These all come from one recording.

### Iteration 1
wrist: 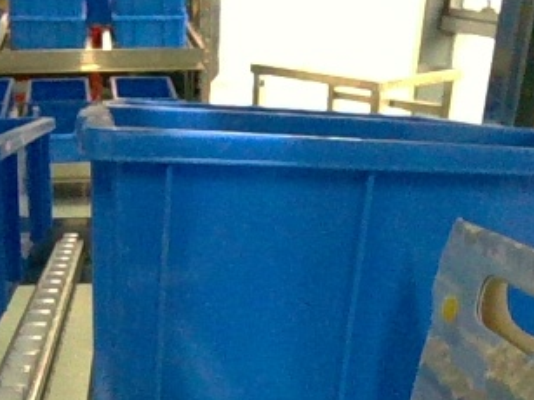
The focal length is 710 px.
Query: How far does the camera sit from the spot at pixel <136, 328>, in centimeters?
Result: Roughly 35 cm.
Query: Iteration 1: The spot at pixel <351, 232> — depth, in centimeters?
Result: Roughly 37 cm.
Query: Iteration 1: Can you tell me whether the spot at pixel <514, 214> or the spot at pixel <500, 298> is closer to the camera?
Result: The spot at pixel <500, 298>.

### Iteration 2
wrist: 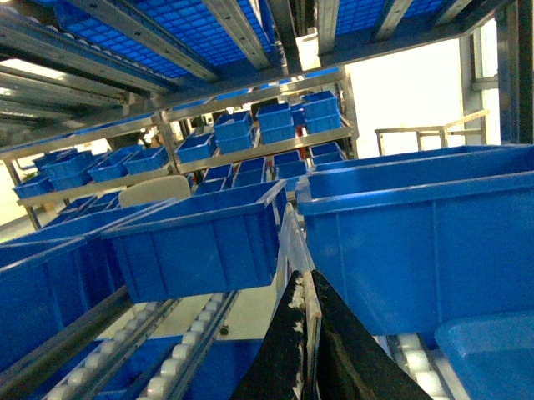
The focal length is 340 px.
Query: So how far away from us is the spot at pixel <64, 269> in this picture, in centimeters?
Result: Roughly 64 cm.
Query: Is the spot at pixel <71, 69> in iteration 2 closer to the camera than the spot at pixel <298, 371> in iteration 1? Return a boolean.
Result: False
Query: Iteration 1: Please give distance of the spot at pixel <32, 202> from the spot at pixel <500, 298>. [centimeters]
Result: Roughly 71 cm.
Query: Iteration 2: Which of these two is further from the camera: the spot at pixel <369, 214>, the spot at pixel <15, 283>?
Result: The spot at pixel <15, 283>.
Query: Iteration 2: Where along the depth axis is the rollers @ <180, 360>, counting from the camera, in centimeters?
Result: Roughly 47 cm.
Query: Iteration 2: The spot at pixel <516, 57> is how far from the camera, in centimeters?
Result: Roughly 73 cm.
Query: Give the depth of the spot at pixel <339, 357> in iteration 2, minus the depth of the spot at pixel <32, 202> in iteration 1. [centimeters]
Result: -81 cm.
